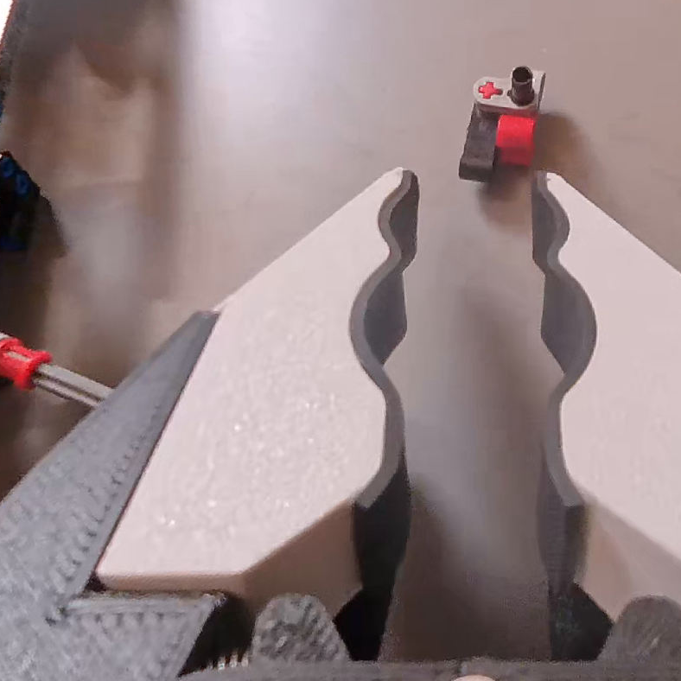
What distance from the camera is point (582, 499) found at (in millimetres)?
70

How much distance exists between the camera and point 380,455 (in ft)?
0.255

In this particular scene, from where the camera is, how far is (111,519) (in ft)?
0.252

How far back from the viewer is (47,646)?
0.224ft

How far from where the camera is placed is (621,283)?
95 mm

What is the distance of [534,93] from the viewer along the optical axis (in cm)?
15.3

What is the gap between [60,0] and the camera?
0.689 feet

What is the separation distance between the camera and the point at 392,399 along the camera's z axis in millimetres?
84

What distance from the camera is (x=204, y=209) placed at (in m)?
0.183
